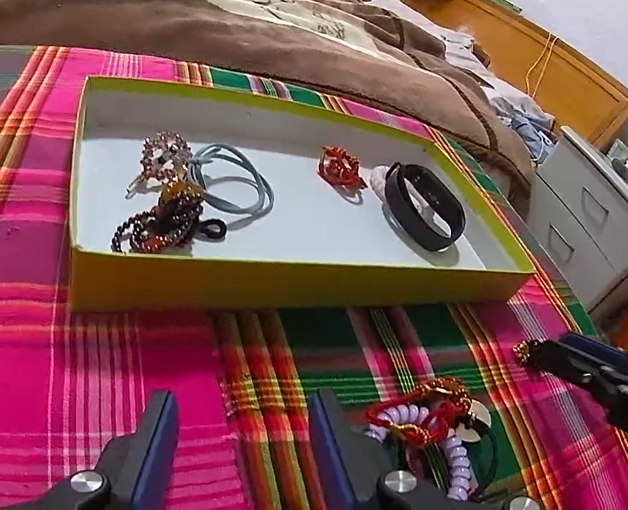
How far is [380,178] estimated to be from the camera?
310mm

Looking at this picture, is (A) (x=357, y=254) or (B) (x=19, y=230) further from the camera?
(A) (x=357, y=254)

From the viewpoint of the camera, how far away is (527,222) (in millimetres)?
1085

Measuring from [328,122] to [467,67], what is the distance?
1.421 metres

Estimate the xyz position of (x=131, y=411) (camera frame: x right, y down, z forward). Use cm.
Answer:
(-6.1, 5.2, 12.7)

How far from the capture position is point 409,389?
7.48 inches

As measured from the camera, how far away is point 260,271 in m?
0.160

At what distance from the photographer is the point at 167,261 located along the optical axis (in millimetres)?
138

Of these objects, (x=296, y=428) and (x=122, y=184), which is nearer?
(x=296, y=428)

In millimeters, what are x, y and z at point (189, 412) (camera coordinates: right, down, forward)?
(-42, 54, 136)

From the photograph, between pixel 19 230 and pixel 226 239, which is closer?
pixel 19 230

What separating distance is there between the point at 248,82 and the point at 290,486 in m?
0.337

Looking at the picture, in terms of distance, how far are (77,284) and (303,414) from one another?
0.098m

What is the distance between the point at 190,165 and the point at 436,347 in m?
0.159

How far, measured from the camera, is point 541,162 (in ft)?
3.644

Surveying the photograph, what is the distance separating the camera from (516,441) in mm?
195

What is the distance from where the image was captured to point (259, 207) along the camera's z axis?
230 mm
